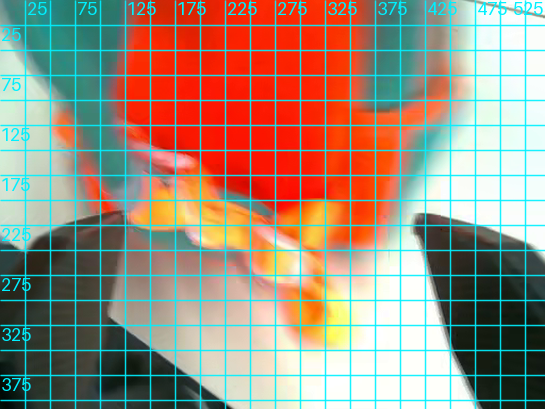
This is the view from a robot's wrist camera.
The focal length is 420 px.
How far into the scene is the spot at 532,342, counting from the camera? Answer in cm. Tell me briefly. Estimated at 6.5 cm.
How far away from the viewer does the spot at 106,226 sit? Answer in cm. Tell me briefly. Somewhere near 9.2 cm.
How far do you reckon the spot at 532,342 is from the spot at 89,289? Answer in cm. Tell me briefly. Just about 7.6 cm.
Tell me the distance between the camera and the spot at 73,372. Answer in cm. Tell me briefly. About 7.0 cm.
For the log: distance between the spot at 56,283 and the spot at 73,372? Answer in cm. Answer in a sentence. It comes to 1.7 cm.
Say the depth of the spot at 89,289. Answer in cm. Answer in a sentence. It's roughly 8.0 cm from the lens.
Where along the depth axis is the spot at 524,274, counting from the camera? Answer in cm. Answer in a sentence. It's roughly 6.8 cm from the lens.
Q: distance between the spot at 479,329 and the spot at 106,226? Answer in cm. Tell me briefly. Best guess: 7.8 cm.
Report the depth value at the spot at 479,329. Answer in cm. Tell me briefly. Roughly 7.8 cm from the viewpoint.
